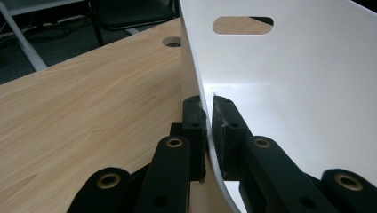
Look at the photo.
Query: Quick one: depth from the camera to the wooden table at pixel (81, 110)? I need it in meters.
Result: 0.277 meters
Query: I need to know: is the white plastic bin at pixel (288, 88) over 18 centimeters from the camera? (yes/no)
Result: yes
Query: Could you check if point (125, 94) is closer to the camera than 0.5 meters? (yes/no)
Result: yes
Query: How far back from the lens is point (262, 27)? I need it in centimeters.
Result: 48.9 centimeters
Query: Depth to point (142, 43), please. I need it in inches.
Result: 16.3 inches
